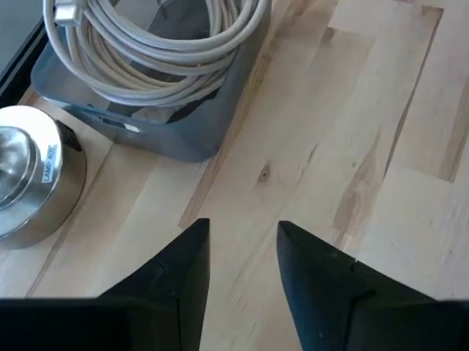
Relative to my fingers, the grey bin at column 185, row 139 is on my left.
The forward distance from the fingertips along the gripper's axis to the grey bin is 134 mm.
In the gripper's frame, the grey bin sits relative to its pointing line, up or down, at 2 mm up.
